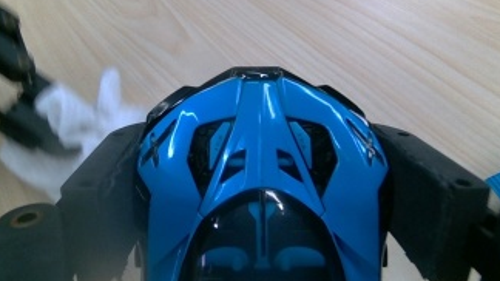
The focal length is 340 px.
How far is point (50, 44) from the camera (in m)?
0.286
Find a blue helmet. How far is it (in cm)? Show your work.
Position in the image: (261, 165)
Opposite edges: (142, 189), (381, 189)
Size in the image = 381 − 142 = 239 px
Real size ≈ 5.4 cm
Distance = focal length × real size / size in the image = 340 × 5.4 / 239 = 7.7 cm
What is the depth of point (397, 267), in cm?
15.7
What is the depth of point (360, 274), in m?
0.071
